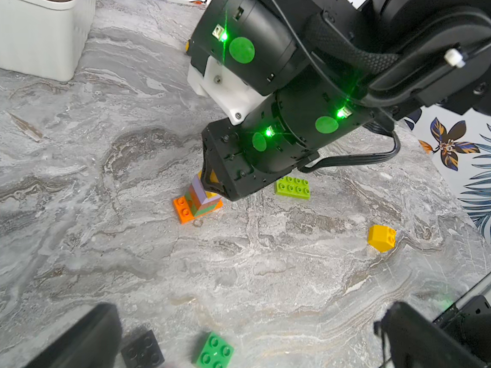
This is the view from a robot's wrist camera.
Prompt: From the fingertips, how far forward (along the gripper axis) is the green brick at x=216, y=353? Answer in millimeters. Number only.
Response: 123

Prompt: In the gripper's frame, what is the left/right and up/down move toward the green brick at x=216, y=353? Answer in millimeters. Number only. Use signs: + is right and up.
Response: -41, -227

